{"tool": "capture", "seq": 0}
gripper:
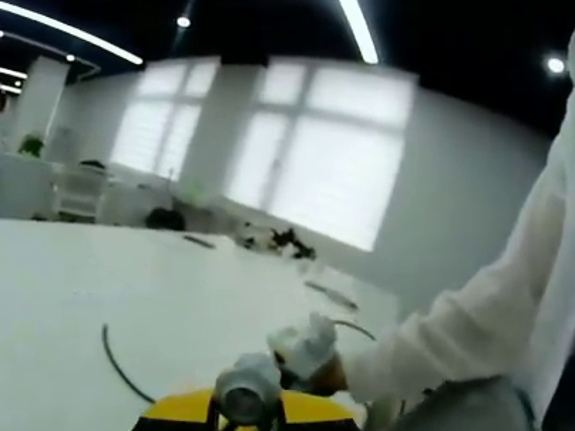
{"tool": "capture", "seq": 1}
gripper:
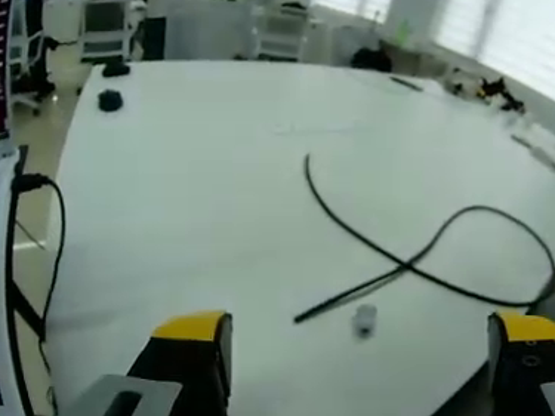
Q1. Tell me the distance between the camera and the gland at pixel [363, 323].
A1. Approximately 33 cm.

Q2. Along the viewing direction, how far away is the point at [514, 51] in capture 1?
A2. Approximately 174 cm.

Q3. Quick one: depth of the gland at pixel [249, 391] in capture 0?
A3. Approximately 8 cm.

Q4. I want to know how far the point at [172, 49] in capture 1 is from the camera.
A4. Approximately 121 cm.

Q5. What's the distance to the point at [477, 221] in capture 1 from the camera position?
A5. Approximately 52 cm.

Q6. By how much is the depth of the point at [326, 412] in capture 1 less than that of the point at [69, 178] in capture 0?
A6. 223 cm.

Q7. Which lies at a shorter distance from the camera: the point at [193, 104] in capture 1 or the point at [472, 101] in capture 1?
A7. The point at [193, 104] in capture 1.

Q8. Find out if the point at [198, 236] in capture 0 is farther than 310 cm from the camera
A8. No.

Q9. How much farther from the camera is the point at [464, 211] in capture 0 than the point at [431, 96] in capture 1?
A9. 96 cm.

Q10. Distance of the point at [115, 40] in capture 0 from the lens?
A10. Approximately 329 cm.

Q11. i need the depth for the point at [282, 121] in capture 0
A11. Approximately 294 cm.

